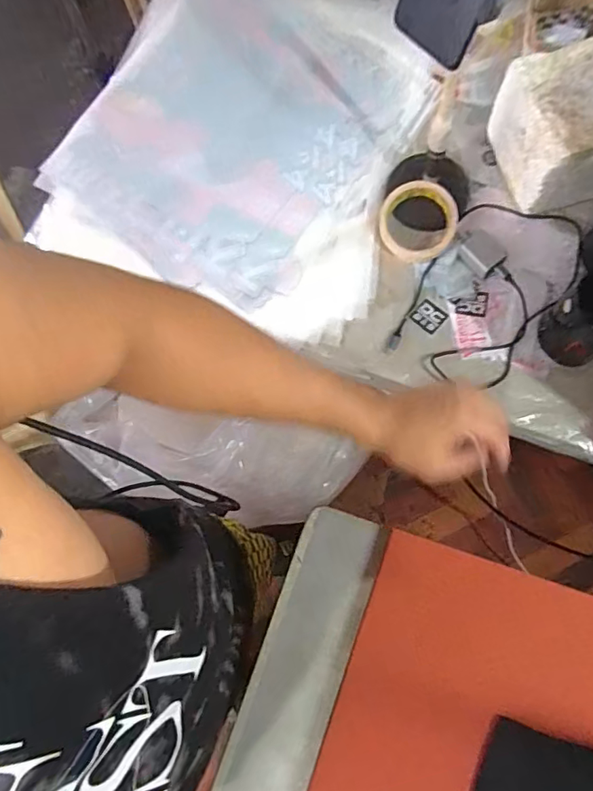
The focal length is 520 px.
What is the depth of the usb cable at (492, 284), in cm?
65.5
